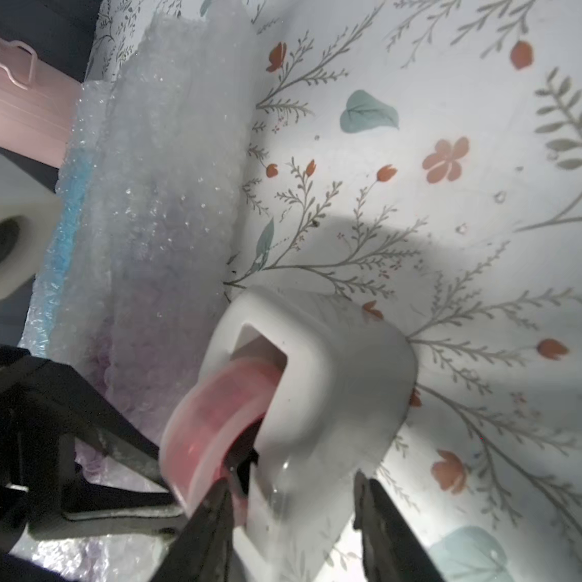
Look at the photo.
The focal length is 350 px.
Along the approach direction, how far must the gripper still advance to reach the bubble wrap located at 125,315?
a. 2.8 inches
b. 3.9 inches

a.

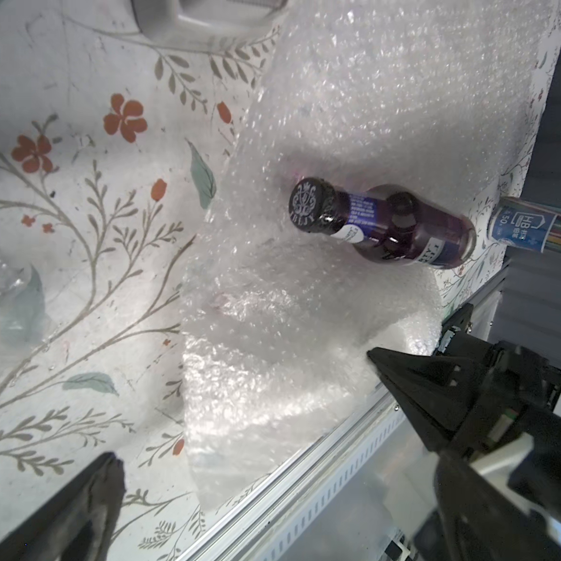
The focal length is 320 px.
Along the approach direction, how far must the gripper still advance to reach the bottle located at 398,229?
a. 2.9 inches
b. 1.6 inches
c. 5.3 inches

c.

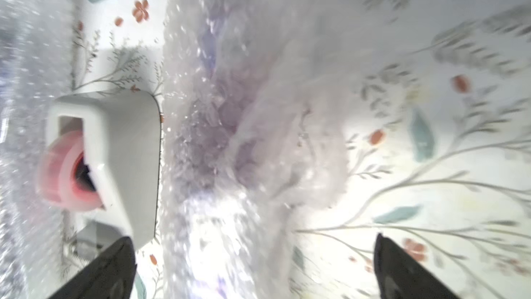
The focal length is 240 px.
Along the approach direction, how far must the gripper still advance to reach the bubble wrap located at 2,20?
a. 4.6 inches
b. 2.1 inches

a.

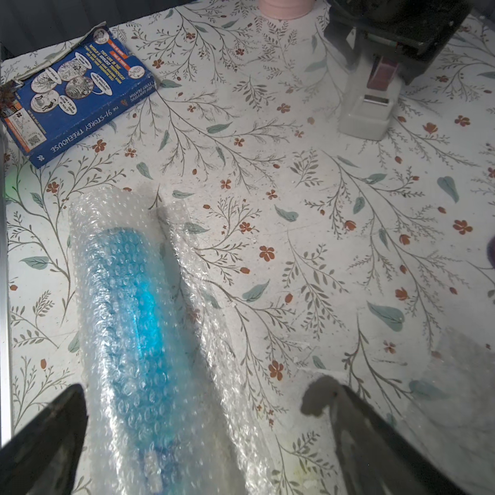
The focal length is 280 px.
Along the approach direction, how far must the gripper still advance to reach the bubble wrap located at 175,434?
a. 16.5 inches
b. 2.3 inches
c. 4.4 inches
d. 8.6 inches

b.

